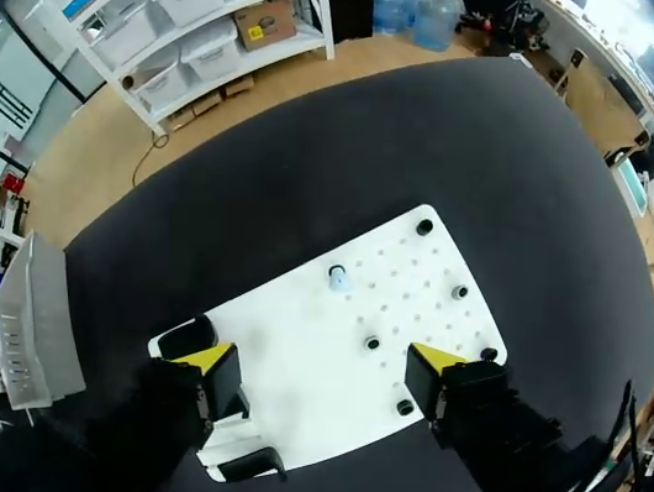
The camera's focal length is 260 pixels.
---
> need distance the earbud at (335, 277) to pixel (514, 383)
Straight line: 193 millimetres.
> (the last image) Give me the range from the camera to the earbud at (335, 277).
The camera is 172 millimetres from the earbud at (335, 277).
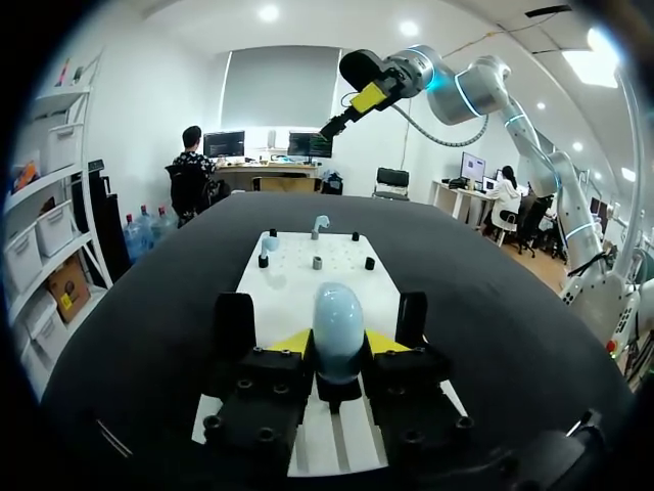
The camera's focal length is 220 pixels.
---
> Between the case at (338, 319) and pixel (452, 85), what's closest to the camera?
Pretty sure it's the case at (338, 319).
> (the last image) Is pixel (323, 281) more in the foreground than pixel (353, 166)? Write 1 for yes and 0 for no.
1
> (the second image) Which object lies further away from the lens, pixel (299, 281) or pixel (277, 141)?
Pixel (277, 141) is further away.
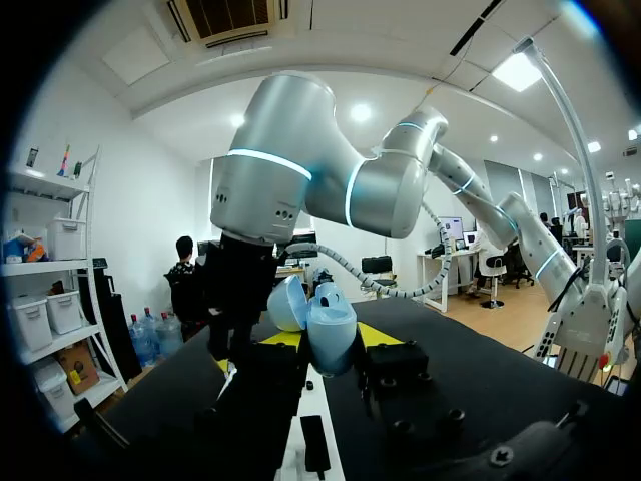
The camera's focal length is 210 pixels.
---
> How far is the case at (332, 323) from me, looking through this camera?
It's about 93 millimetres away.
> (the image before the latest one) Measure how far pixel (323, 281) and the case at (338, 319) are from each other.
Somewhere around 126 millimetres.
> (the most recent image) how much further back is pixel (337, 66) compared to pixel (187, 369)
Pixel (337, 66) sits 1091 millimetres further back.
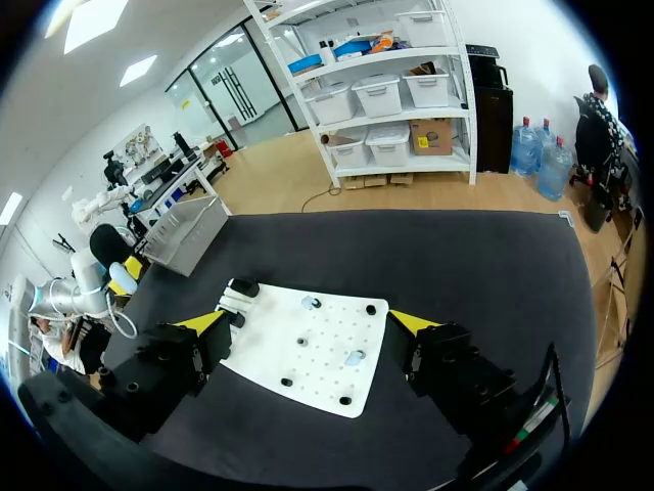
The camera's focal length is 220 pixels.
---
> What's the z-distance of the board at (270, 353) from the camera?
I'd estimate 271 millimetres.
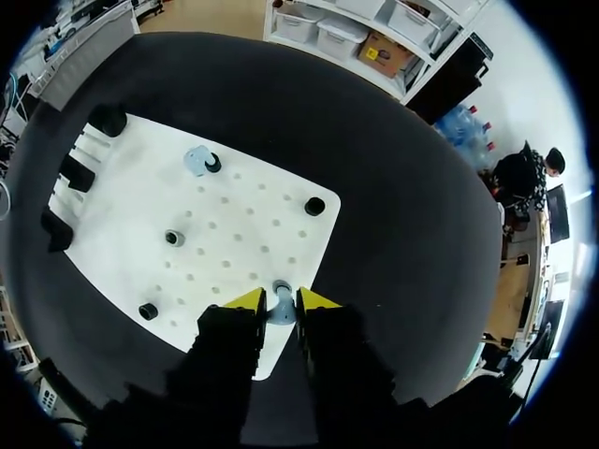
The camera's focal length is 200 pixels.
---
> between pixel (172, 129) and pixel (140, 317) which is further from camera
Pixel (172, 129), by depth.
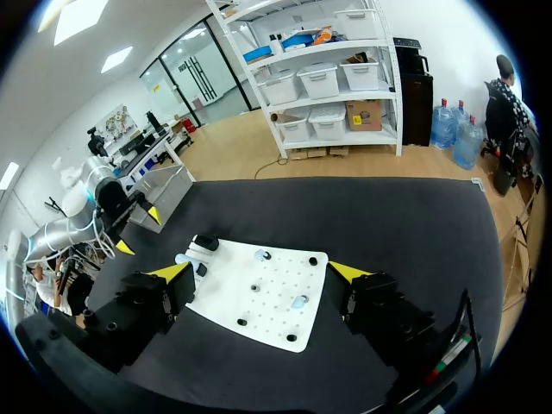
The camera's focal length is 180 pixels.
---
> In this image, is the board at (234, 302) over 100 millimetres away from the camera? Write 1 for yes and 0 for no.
1
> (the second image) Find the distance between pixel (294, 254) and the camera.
It's roughly 265 millimetres from the lens.
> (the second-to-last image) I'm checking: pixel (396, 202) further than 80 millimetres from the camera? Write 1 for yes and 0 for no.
1
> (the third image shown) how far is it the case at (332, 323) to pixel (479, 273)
About 3129 millimetres.
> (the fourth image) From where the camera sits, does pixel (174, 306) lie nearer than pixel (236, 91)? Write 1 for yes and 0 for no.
1
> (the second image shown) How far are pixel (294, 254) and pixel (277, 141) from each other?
2692 millimetres or so.
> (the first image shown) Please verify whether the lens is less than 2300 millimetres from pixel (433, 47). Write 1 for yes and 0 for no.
1
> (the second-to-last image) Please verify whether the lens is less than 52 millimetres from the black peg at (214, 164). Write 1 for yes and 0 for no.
0
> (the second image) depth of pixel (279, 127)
That's 2380 millimetres.
